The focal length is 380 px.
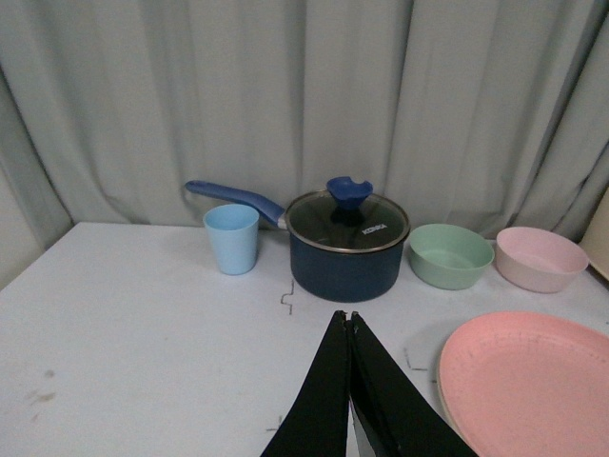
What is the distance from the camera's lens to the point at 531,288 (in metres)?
0.533

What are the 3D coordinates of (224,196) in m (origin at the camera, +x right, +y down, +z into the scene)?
(-0.120, -0.056, 0.571)

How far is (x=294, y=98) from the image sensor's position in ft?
1.670

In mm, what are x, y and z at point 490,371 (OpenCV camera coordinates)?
(201, 149, 408)

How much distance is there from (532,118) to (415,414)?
1.834ft

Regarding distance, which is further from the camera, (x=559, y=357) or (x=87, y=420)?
(x=559, y=357)

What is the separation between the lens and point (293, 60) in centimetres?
48.2

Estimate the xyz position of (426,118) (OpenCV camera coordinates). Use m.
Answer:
(0.165, -0.155, 0.509)

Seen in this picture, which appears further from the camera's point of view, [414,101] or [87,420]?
[414,101]

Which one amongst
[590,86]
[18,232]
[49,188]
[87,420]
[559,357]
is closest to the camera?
[87,420]

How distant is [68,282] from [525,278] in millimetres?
645

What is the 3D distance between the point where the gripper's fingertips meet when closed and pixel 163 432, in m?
0.331

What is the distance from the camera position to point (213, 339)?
1.472ft

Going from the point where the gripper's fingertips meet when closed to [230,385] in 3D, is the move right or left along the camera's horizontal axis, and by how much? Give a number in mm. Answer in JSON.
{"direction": "left", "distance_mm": 85}

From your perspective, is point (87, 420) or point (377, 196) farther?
point (377, 196)

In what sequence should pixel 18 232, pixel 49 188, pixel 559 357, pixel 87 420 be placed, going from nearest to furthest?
pixel 87 420
pixel 559 357
pixel 18 232
pixel 49 188

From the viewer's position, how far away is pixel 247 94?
0.502m

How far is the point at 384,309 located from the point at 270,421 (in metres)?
0.212

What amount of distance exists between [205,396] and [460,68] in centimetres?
48.2

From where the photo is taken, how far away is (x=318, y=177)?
0.571 metres

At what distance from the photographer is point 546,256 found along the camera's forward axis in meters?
0.584

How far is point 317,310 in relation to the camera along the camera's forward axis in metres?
0.496

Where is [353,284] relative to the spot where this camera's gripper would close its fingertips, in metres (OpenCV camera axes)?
(0.054, 0.043, 0.386)

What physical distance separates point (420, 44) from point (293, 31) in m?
0.153

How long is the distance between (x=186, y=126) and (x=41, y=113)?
20.1 centimetres

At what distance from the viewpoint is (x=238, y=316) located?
48.3 centimetres

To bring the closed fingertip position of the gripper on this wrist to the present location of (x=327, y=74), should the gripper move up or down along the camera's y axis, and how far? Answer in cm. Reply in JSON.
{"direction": "up", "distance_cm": 22.3}
